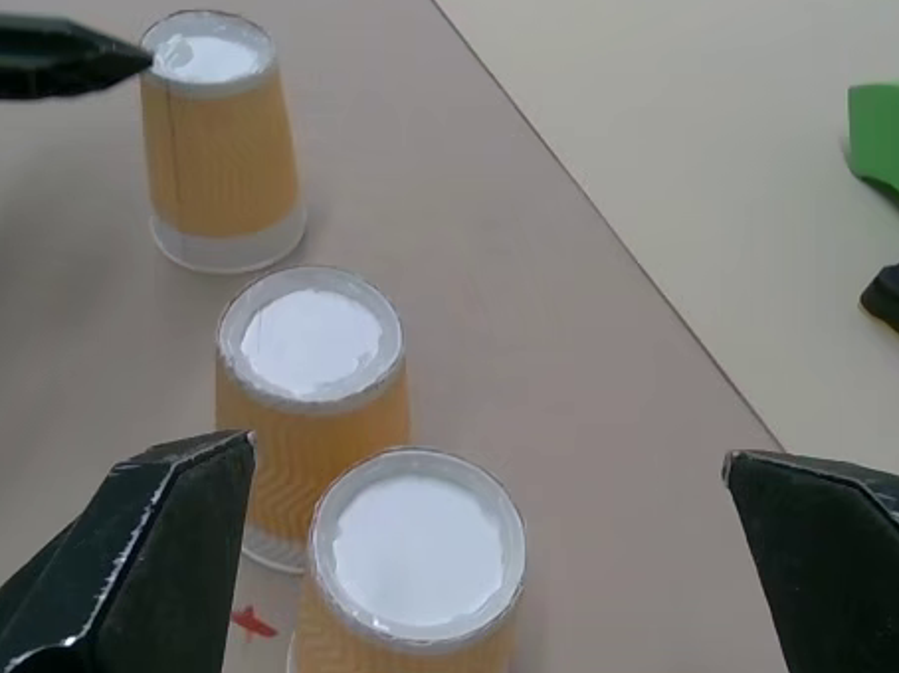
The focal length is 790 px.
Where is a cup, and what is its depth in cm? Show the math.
Pixel: (230, 214)
Edge pixels: (211, 13), (231, 271)
Apparent size = sqrt((231 - 211)^2 + (271 - 13)^2) = 259 px
Actual size: about 10.1 cm
Depth = focal length * actual size / apparent size = 790 * 10.1 / 259 = 30.8 cm
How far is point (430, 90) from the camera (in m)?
0.452
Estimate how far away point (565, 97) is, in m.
0.463
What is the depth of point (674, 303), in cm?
36.5
